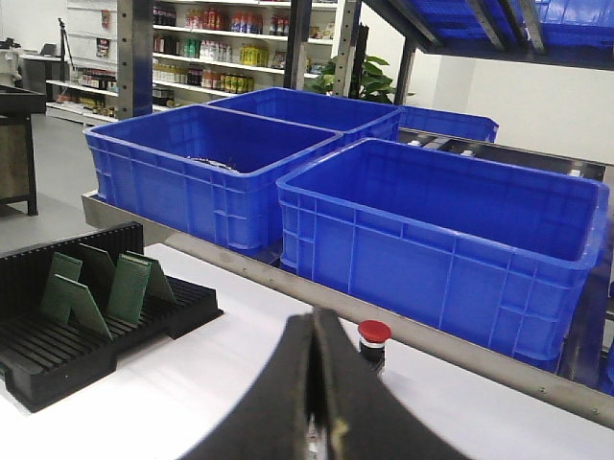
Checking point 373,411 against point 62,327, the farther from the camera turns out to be point 62,327.
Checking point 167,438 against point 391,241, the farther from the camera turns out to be point 391,241.
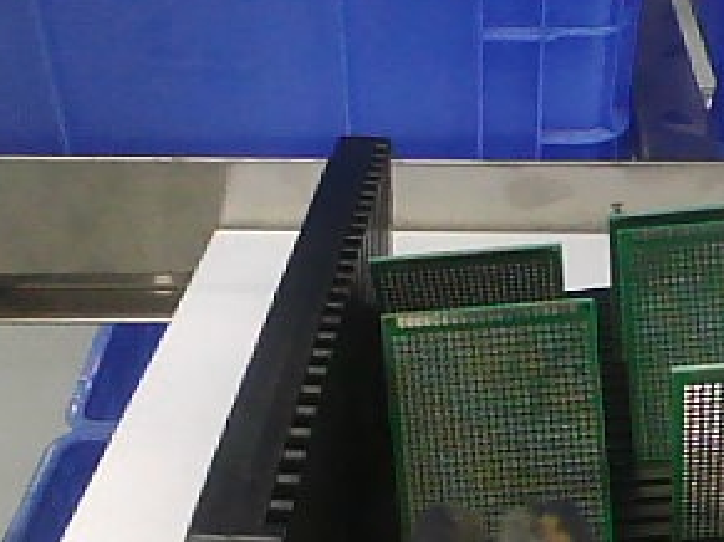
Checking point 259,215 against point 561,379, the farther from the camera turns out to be point 259,215.
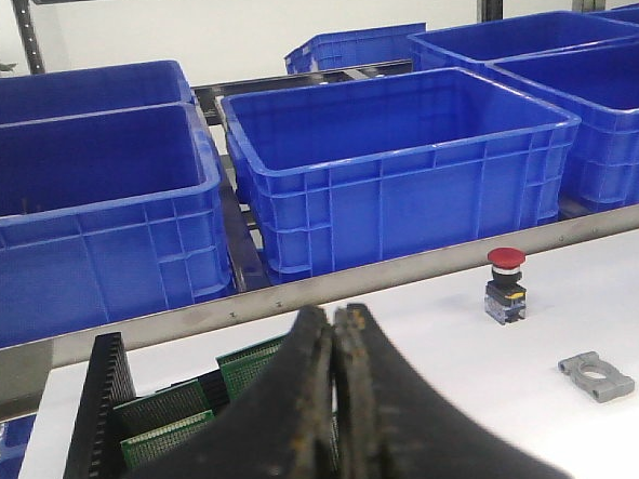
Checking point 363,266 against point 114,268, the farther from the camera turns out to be point 363,266.
